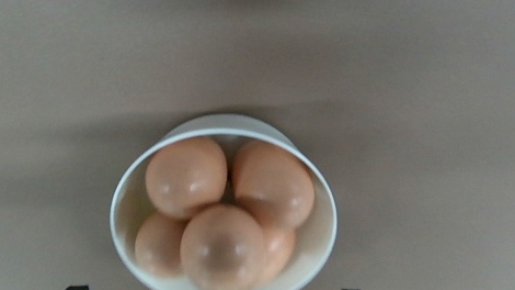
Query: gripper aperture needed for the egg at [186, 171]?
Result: 44 mm
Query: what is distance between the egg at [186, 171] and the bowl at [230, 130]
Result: 30 mm
